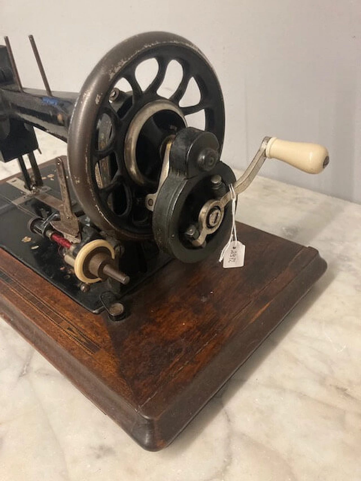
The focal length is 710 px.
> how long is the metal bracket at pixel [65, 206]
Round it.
7 cm
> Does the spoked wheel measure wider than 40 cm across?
no
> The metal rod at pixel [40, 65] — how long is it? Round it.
5 cm
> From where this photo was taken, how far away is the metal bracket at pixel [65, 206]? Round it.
56 cm
